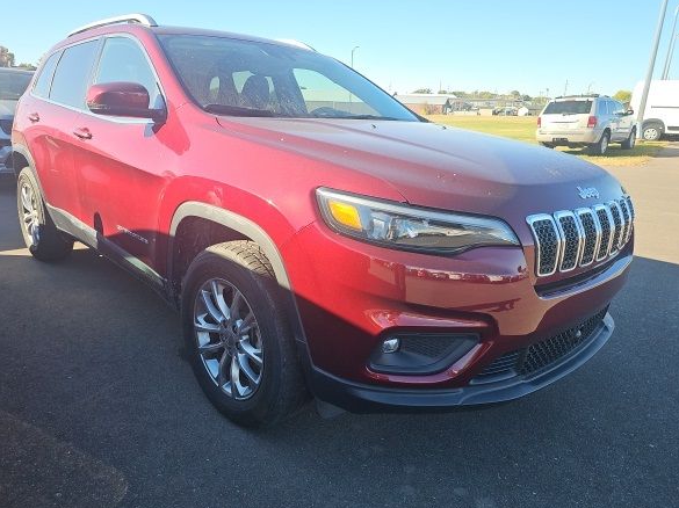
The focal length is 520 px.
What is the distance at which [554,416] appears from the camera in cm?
266

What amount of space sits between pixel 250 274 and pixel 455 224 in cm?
86

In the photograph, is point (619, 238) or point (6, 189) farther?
point (6, 189)

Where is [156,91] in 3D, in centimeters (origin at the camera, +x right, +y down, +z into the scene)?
(-98, -88, 280)

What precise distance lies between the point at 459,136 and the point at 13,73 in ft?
29.3

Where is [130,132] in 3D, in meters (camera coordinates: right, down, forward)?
(-1.16, -0.68, 2.90)

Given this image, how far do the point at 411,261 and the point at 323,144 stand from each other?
0.70 meters

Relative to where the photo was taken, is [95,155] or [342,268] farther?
[95,155]

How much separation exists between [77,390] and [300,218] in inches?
64.7

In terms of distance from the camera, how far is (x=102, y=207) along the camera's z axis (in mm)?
3253

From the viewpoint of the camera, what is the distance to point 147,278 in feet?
9.75

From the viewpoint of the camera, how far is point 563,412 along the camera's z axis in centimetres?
270

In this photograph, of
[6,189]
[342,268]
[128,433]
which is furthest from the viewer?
[6,189]

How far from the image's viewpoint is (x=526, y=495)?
2.12m

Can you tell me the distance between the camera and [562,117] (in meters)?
16.5

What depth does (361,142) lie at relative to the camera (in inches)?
91.6

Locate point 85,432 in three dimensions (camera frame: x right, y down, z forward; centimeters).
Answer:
(-115, 81, 234)

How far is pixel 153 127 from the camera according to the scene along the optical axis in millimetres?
2733

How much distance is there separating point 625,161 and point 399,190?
1563 centimetres

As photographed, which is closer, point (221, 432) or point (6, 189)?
point (221, 432)

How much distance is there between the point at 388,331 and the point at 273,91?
1871 mm

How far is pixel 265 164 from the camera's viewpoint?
2129mm

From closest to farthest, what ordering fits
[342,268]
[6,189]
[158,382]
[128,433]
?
1. [342,268]
2. [128,433]
3. [158,382]
4. [6,189]
